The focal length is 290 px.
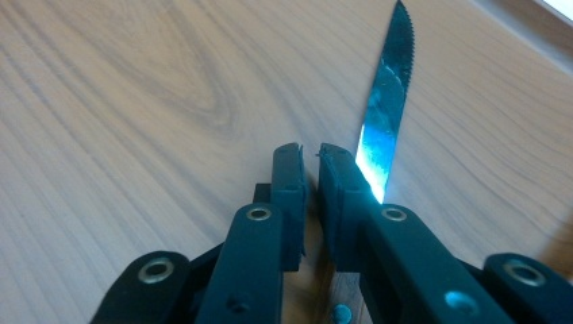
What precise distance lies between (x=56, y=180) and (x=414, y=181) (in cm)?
13.5

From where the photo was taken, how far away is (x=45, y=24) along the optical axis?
0.427 ft

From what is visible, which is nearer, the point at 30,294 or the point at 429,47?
the point at 30,294

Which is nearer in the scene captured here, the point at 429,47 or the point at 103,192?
the point at 103,192

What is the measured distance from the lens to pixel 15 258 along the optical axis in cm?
9.8

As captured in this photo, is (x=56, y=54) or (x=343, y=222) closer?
(x=343, y=222)

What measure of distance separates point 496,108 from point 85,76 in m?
0.175

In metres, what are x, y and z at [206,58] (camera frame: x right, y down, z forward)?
(-0.035, -0.046, 0.128)

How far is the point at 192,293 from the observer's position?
0.059 m

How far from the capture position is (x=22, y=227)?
0.101m

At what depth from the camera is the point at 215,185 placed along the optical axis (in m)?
0.109

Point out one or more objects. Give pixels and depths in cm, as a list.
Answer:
- serrated knife (384, 114): 12.2 cm

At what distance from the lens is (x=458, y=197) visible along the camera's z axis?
0.366 feet

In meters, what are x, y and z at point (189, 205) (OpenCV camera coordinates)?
(-0.035, 0.016, 0.106)

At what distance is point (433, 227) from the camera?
107mm

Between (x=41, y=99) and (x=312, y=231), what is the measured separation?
12.0 cm

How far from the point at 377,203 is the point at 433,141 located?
60 mm

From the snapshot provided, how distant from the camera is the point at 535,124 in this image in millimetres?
123
